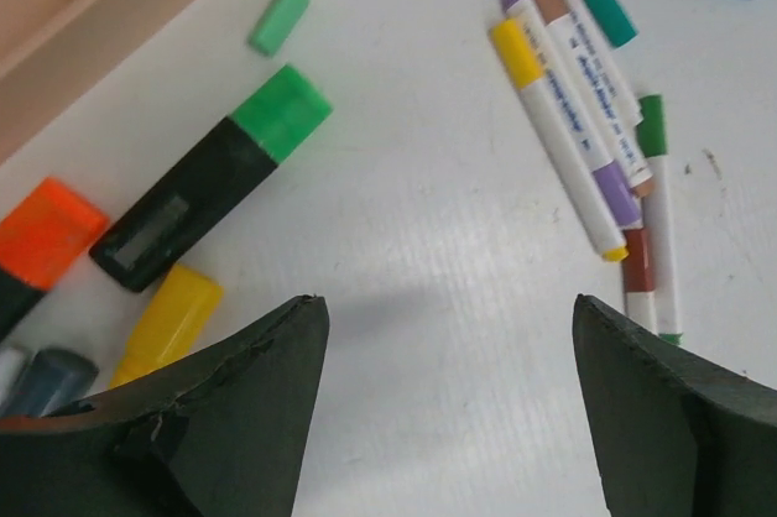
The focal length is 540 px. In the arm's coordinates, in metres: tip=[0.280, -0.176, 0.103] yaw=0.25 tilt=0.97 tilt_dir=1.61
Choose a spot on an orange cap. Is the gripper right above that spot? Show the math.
Orange cap: at (55, 224)
Spot straight below the gripper: (392, 295)
Error right in the image ≈ -0.121 m
Error up in the image ≈ 0.026 m
Image right, in the arm's axes = (cos(yaw), sin(yaw)) = (cos(0.25), sin(0.25)) = (0.969, 0.247)
Image up, in the arm's axes = (-sin(yaw), cos(yaw)) = (-0.247, 0.969)
Move = error right × image right + error up × image up = -0.121 × (0.969, 0.247) + 0.026 × (-0.247, 0.969) = (-0.124, -0.005) m
Target = tip + move = (0.280, -0.176) + (-0.124, -0.005) = (0.156, -0.181) m
Length of the move = √((-0.124)² + (-0.005)²) = 0.124 m
Lined up (within 0.02 m)? 0.124 ≥ 0.02, so no
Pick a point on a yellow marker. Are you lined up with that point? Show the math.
Yellow marker: at (517, 56)
Spot straight below the gripper: (392, 295)
Error right in the image ≈ 0.053 m
Error up in the image ≈ 0.106 m
Image right, in the arm's axes = (cos(yaw), sin(yaw)) = (cos(0.25), sin(0.25)) = (0.969, 0.247)
Image up, in the arm's axes = (-sin(yaw), cos(yaw)) = (-0.247, 0.969)
Move = error right × image right + error up × image up = 0.053 × (0.969, 0.247) + 0.106 × (-0.247, 0.969) = (0.025, 0.116) m
Target = tip + move = (0.280, -0.176) + (0.025, 0.116) = (0.305, -0.060) m
Length of the move = √(0.025² + 0.116²) = 0.119 m
Lined up (within 0.02 m)? 0.119 ≥ 0.02, so no
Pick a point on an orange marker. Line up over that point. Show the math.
Orange marker: at (11, 267)
Spot straight below the gripper: (392, 295)
Error right in the image ≈ -0.134 m
Error up in the image ≈ 0.010 m
Image right, in the arm's axes = (cos(yaw), sin(yaw)) = (cos(0.25), sin(0.25)) = (0.969, 0.247)
Image up, in the arm's axes = (-sin(yaw), cos(yaw)) = (-0.247, 0.969)
Move = error right × image right + error up × image up = -0.134 × (0.969, 0.247) + 0.010 × (-0.247, 0.969) = (-0.132, -0.023) m
Target = tip + move = (0.280, -0.176) + (-0.132, -0.023) = (0.148, -0.199) m
Length of the move = √((-0.132)² + (-0.023)²) = 0.134 m
Already lined up (within 0.02 m)? 0.134 ≥ 0.02, so no
